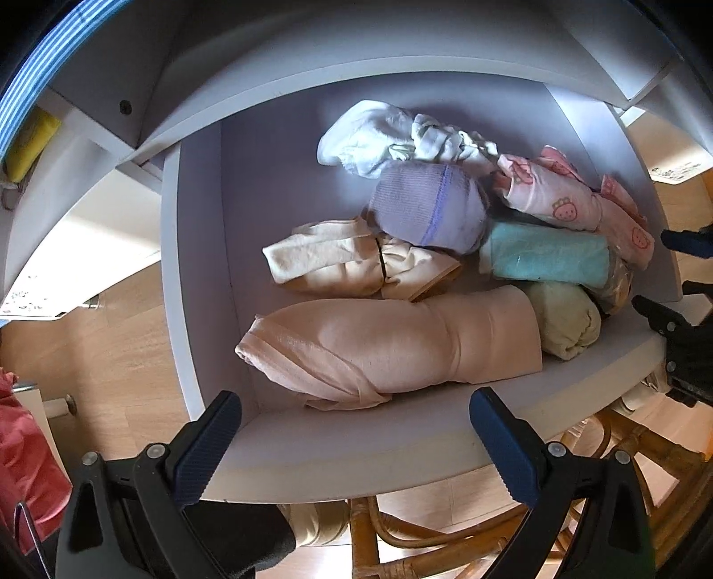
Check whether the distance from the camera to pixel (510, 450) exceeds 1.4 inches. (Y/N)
Y.
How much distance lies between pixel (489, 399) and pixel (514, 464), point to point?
About 1.3 inches.
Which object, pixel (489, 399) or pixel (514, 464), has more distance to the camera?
Pixel (489, 399).
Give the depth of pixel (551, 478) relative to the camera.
About 1.9 inches.
